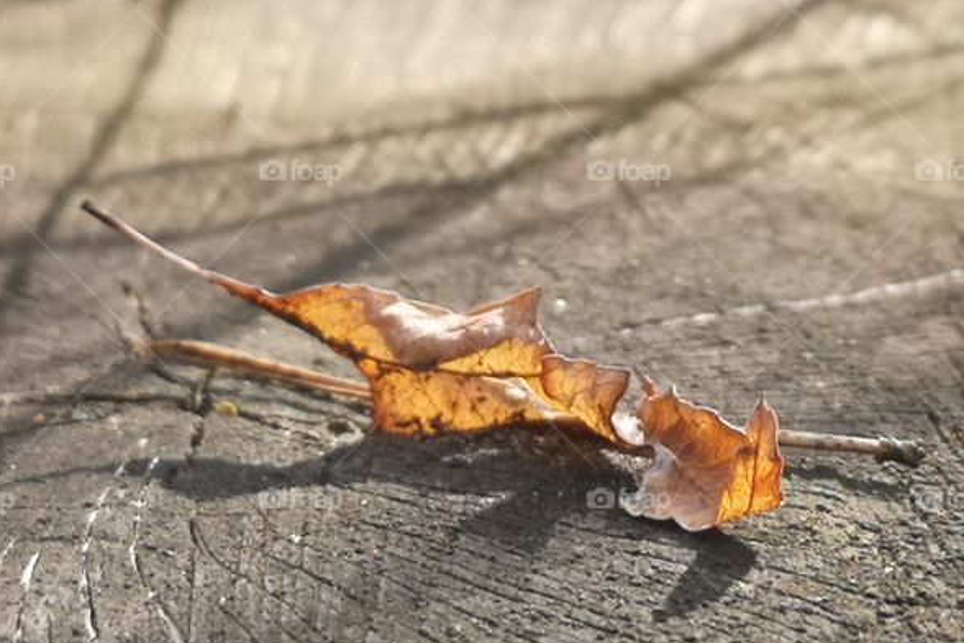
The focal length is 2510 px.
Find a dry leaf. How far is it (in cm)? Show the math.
Pixel: (438, 355)
Edges: (94, 212), (610, 409)
Apparent size = sqrt((610 - 94)**2 + (409 - 212)**2) = 552 px
Actual size ~ 6.8 cm
Distance from the camera = focal length * actual size / apparent size = 2510 * 6.8 / 552 = 30.9 cm
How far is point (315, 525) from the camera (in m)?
0.290
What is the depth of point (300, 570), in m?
0.283
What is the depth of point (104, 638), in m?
0.274
